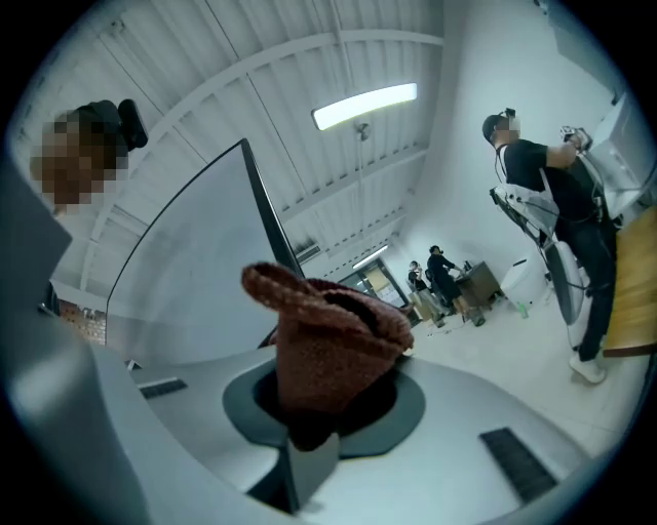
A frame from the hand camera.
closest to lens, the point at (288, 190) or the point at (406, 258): the point at (288, 190)
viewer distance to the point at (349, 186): 6.6 ft
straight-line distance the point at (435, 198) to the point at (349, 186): 5.9 ft
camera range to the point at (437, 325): 9.3 ft
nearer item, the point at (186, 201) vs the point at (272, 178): the point at (186, 201)
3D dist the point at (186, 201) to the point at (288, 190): 5.7 ft
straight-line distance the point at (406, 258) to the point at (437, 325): 7.3 ft
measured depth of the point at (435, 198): 8.1 ft
